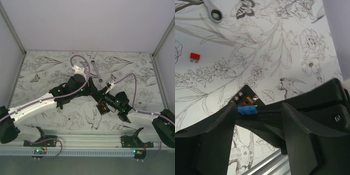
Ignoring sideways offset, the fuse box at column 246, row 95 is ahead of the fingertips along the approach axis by 0.127 meters.
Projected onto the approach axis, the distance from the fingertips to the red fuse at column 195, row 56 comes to 0.171 meters.
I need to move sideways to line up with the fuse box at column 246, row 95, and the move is 0.028 meters left.
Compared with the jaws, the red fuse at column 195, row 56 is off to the left.
